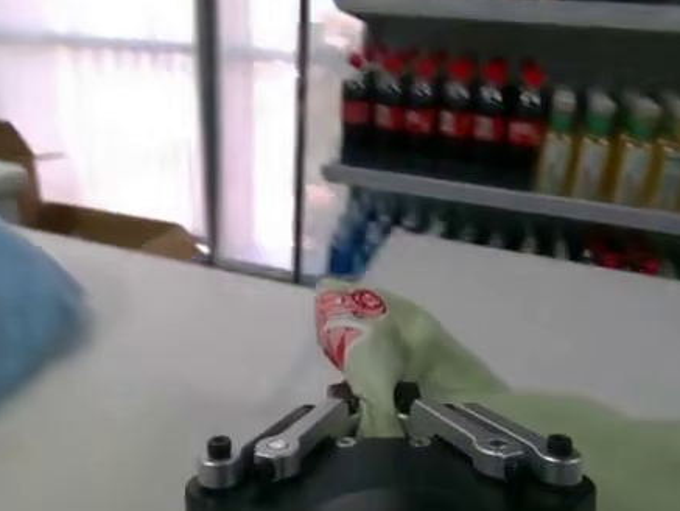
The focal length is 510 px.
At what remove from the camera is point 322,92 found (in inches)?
64.91

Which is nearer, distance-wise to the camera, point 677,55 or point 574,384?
point 574,384

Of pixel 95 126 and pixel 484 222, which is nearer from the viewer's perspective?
pixel 484 222

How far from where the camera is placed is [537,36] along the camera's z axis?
1.223 meters

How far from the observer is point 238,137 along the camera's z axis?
191.5 centimetres

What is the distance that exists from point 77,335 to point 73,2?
6.323 feet

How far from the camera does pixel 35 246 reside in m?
0.404

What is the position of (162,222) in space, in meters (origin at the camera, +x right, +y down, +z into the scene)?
(-0.722, -0.135, 2.087)

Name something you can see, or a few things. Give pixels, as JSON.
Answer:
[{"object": "green cloth", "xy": [380, 380]}, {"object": "red-and-white logo", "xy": [349, 323]}]

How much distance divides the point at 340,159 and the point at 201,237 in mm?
1129

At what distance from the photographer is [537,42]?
4.027 ft

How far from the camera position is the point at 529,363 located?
401 mm

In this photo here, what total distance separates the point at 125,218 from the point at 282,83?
88.1cm

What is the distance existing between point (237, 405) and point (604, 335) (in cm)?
31.8

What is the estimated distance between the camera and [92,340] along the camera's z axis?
1.336ft

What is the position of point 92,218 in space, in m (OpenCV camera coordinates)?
(-1.039, -0.153, 2.149)

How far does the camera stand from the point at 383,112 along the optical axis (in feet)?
3.590

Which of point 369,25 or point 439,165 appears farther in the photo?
point 369,25
